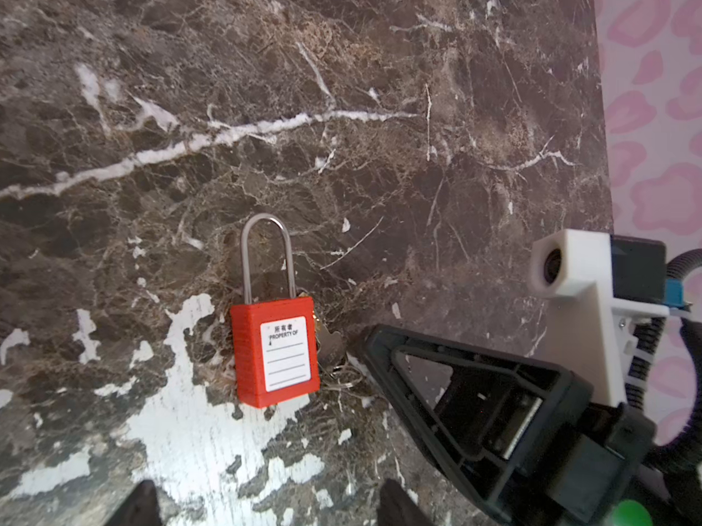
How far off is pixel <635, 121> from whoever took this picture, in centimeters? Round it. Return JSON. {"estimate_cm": 66}
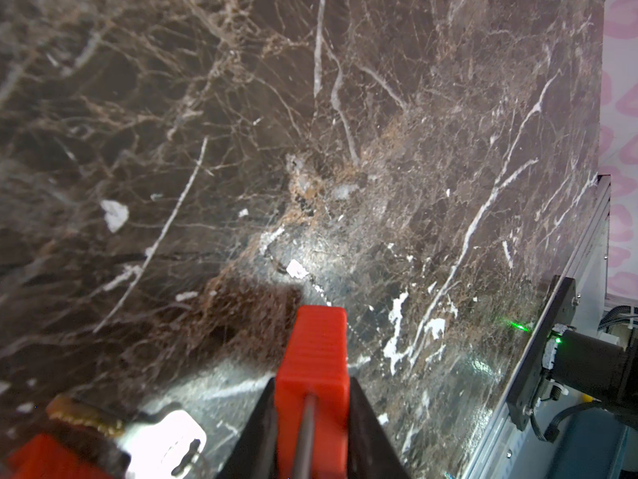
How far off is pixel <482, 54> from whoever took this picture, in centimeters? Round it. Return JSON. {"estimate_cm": 18}
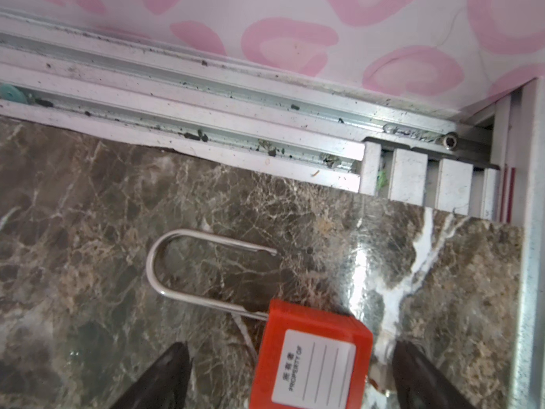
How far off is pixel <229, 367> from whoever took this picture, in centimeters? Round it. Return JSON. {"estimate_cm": 13}
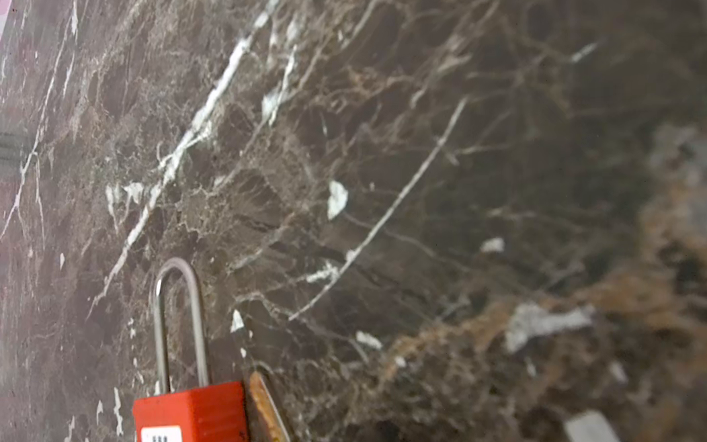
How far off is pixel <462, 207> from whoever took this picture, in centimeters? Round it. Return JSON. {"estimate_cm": 9}
